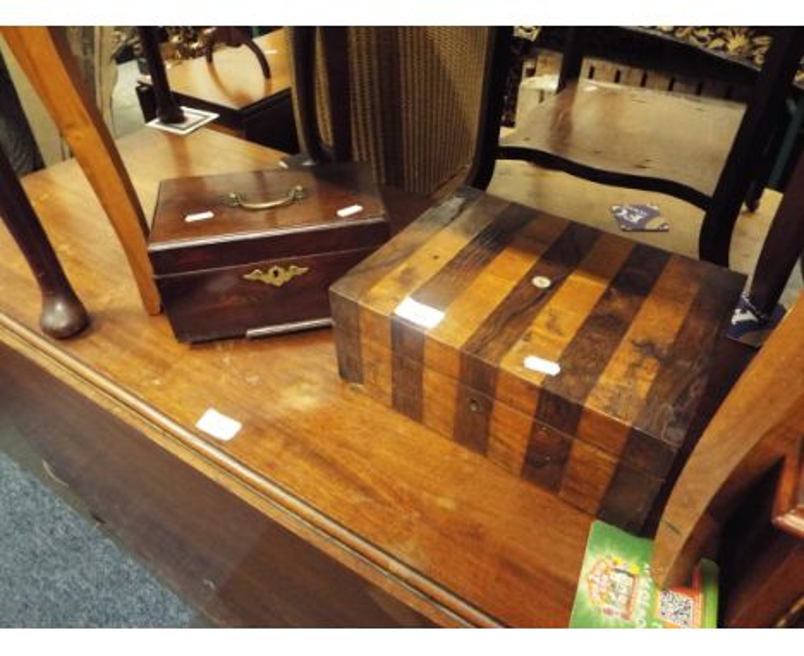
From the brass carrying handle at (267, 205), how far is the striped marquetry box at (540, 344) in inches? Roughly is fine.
11 inches
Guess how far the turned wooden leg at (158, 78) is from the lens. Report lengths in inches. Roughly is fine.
44 inches
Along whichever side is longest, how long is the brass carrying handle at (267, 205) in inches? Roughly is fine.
3 inches
